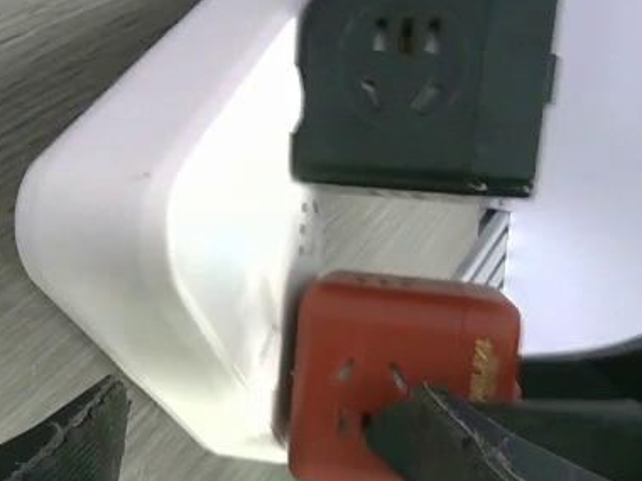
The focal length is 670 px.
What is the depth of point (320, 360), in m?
0.174
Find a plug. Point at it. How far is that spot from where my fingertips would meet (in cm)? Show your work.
Where the fingertips would meet: pixel (272, 392), depth ≈ 14.9 cm
Plug: pixel (426, 61), depth ≈ 15.8 cm
Ahead = object depth − fingertip depth = 15.8 − 14.9 = 0.9 cm
Right of the fingertips ≈ 3.7 cm
Down from the fingertips ≈ -7.8 cm
Straight-line distance = √(ahead² + right² + down²) = √(0.9² + 3.7² + (-7.8)²) = 8.7 cm
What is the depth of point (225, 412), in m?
0.165
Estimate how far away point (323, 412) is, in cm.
17.5
